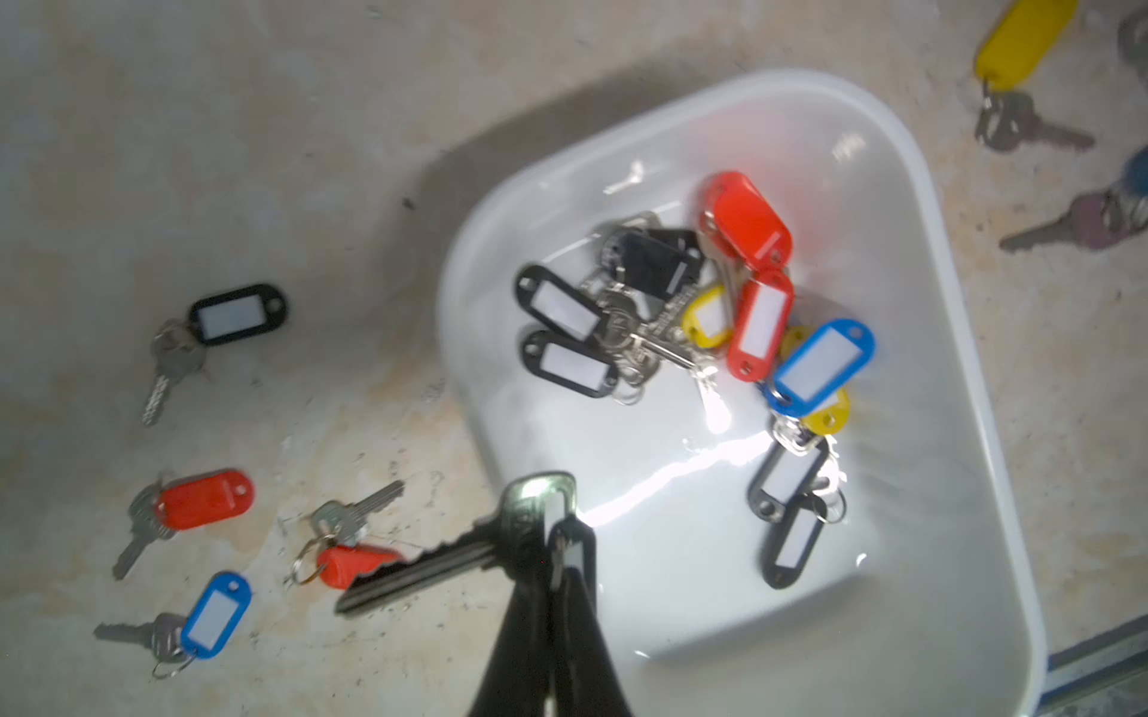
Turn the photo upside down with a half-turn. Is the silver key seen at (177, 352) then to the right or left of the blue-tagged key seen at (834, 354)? right
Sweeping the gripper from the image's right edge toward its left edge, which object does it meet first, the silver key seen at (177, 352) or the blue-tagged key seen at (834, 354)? the blue-tagged key
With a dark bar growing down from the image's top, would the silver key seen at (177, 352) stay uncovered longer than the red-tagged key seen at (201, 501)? no
